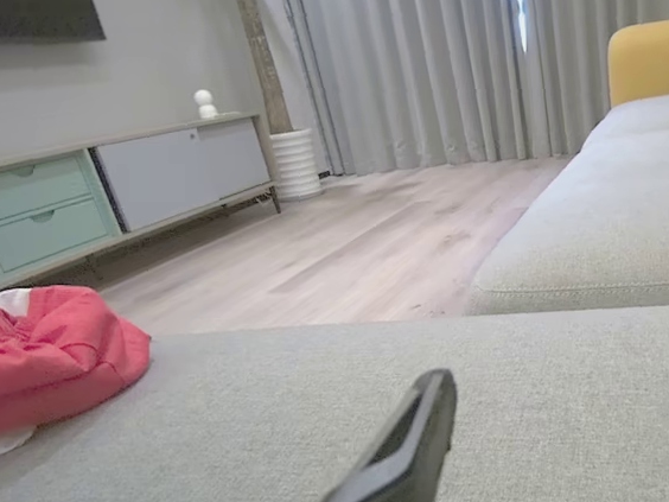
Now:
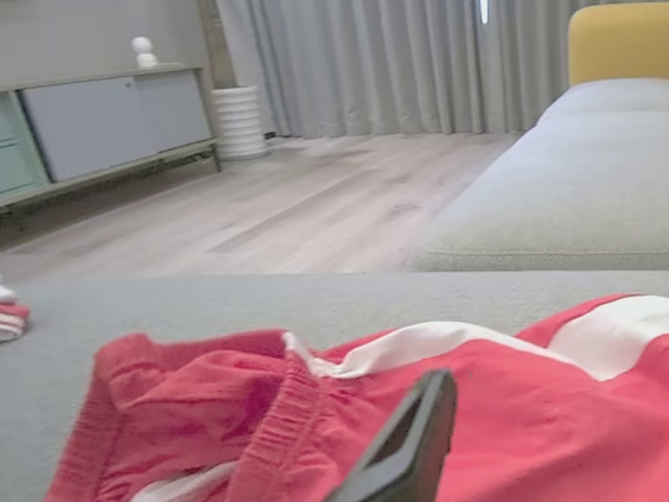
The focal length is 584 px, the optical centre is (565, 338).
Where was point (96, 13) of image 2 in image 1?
[161, 70]
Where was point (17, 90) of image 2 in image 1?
[90, 148]
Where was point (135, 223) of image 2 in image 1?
[203, 267]
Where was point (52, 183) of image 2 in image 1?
[125, 233]
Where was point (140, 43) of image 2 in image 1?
[201, 95]
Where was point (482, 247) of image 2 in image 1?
[538, 283]
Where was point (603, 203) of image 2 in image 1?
[660, 230]
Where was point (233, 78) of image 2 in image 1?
[288, 123]
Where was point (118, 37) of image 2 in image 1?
[180, 91]
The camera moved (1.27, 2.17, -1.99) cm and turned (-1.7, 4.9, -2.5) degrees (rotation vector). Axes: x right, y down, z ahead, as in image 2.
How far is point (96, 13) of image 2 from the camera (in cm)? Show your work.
In image 1: (161, 70)
Lens distortion: too large to triangulate
Depth ~ 252.1 cm
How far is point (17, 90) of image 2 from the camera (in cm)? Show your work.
In image 1: (90, 148)
Lens distortion: too large to triangulate
Depth ~ 186.8 cm
